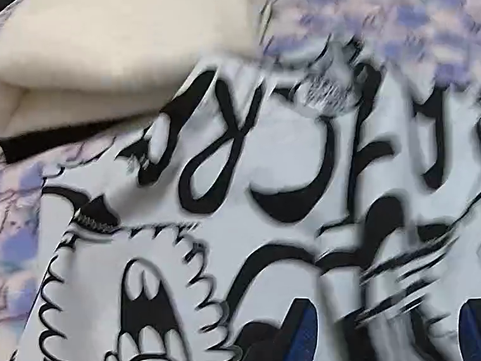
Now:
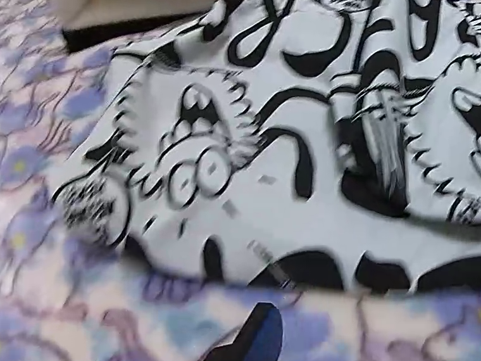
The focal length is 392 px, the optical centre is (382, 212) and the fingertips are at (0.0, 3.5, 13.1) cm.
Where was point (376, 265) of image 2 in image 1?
out of view
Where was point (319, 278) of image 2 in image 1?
out of view
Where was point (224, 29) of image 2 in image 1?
[171, 158]
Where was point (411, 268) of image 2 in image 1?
out of view
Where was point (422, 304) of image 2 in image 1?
out of view
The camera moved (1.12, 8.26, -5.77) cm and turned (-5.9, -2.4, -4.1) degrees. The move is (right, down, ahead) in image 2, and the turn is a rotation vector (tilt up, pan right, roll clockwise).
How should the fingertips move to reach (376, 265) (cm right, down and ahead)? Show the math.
Same point in image 1: out of view, so can't triangulate
Estimated depth ~ 18.6 cm
Right of the camera = (x - centre x) * depth / focal length = (376 - 382) * 18.6 / 392 = -0.3 cm
Down from the camera = (y - centre y) * depth / focal length = (265 - 212) * 18.6 / 392 = 2.5 cm
Offset = (right, down, depth) - fingertips = (-0.3, 2.5, 18.6) - (0.0, 3.5, 13.1) = (-0.3, -1.0, 5.5) cm
Would the fingertips close on that exact spot? no
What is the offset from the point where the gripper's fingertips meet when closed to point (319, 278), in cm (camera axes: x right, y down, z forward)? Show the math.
Same point in image 1: out of view, so can't triangulate
Estimated depth ~ 18.2 cm
Right of the camera = (x - centre x) * depth / focal length = (319 - 382) * 18.2 / 392 = -2.9 cm
Down from the camera = (y - centre y) * depth / focal length = (278 - 212) * 18.2 / 392 = 3.1 cm
Offset = (right, down, depth) - fingertips = (-2.9, 3.1, 18.2) - (0.0, 3.5, 13.1) = (-2.9, -0.4, 5.1) cm
Would the fingertips close on that exact spot? no
